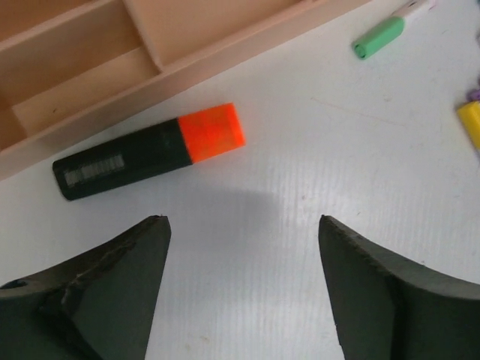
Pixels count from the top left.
<question>Would shifting the orange cap @ column 209, row 127 to the left, in the camera's view, reduce its clearance from the green cap @ column 381, row 35? Answer in JSON.</question>
<answer>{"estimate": "no"}</answer>
<question>Is this statement false or true: the green cap @ column 381, row 35 is not to the left of the orange cap @ column 209, row 127? Answer in JSON.</question>
<answer>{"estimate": "true"}</answer>
